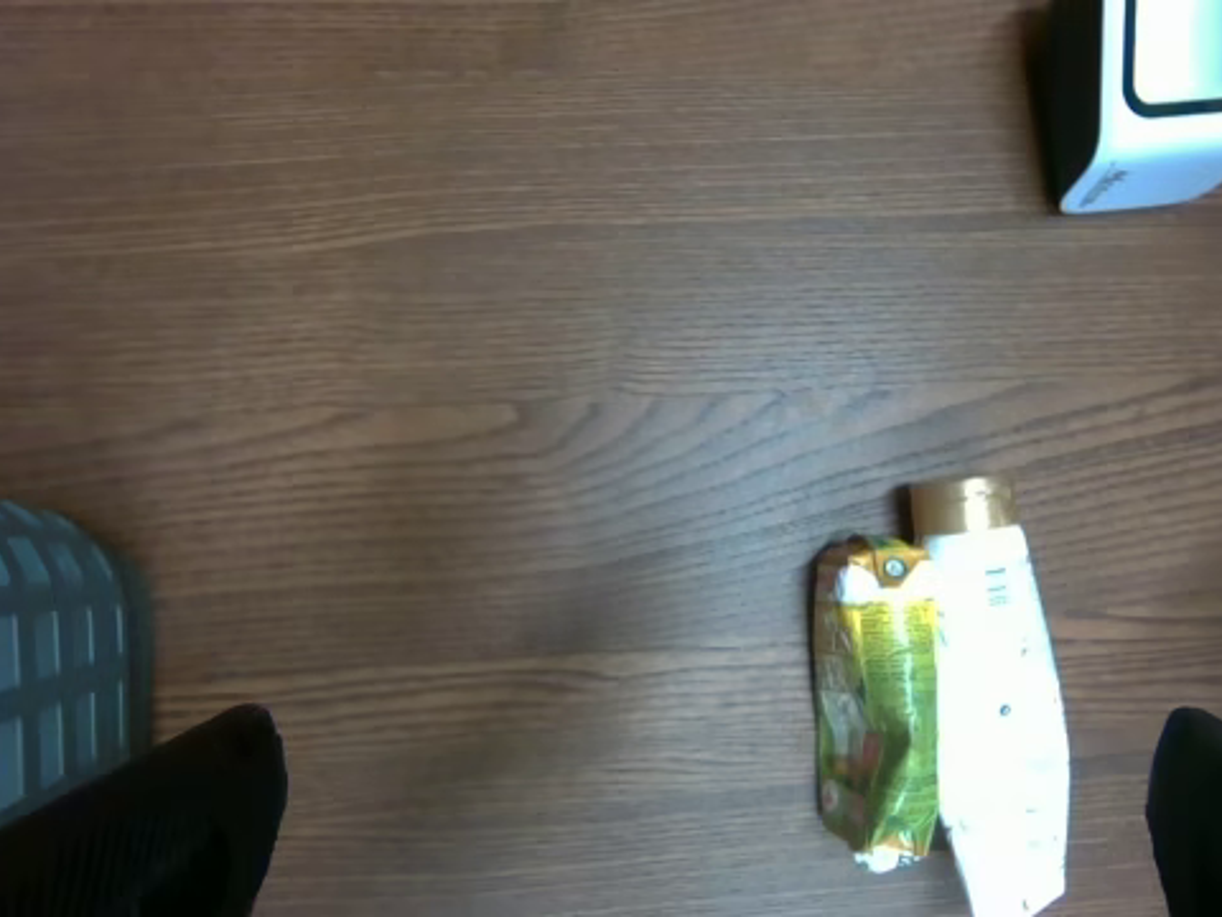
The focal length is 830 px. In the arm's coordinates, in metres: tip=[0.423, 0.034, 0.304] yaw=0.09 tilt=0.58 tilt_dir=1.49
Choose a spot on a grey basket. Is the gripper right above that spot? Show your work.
Grey basket: at (19, 648)
Spot straight below the gripper: (629, 601)
Error right in the picture ≈ -0.211 m
Error up in the picture ≈ -0.011 m
Picture right, in the arm's axes = (cos(yaw), sin(yaw)) = (cos(0.09), sin(0.09)) = (0.996, 0.090)
Picture up, in the arm's axes = (-sin(yaw), cos(yaw)) = (-0.090, 0.996)
Move = error right * picture right + error up * picture up = -0.211 * (0.996, 0.090) + (-0.011) * (-0.090, 0.996) = (-0.209, -0.030) m
New position = tip + move = (0.423, 0.034) + (-0.209, -0.030) = (0.214, 0.004) m
Length of the move = sqrt((-0.209)^2 + (-0.030)^2) = 0.211 m
Lined up (within 0.02 m)? 0.211 >= 0.02, so no
